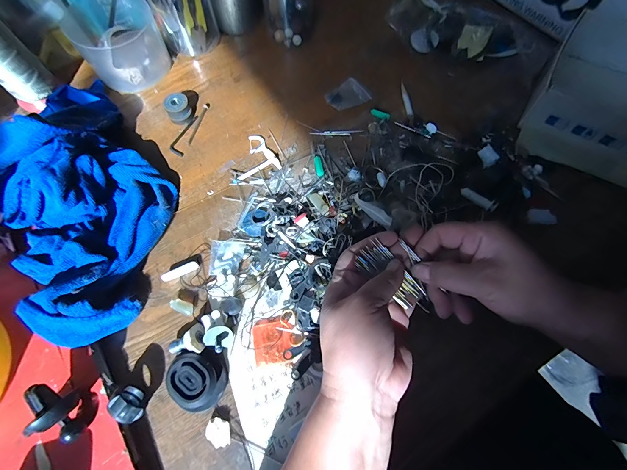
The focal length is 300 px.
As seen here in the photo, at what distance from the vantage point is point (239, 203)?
0.33m

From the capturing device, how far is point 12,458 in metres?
0.23

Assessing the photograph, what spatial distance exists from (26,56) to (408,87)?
44.5 cm

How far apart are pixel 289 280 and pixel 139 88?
322 millimetres

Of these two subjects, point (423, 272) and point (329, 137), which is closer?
point (423, 272)

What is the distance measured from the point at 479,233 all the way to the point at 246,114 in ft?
0.98

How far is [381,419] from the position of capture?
18.4cm

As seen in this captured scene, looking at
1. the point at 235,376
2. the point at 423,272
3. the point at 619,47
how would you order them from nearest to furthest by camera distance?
1. the point at 423,272
2. the point at 235,376
3. the point at 619,47

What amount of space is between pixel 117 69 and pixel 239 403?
1.290 feet

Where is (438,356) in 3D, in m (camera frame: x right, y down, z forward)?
(0.110, 0.107, 0.265)

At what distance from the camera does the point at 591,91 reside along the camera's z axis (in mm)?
410

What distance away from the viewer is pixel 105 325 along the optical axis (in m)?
0.26

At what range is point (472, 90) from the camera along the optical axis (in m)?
0.38

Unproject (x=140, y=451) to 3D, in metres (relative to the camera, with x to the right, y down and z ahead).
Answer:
(-0.136, 0.170, 0.237)

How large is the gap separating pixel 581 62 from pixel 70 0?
65.7 centimetres

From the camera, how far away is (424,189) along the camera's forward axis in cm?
32.6

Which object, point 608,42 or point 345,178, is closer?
point 345,178

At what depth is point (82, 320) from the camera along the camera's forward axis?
0.807 feet

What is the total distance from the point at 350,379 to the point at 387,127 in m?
0.28

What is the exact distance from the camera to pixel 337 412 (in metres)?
0.18

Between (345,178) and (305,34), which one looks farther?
(305,34)

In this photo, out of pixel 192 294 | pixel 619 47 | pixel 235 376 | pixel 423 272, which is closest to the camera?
pixel 423 272

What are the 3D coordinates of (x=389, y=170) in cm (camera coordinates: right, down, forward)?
(8.7, -7.4, 34.4)
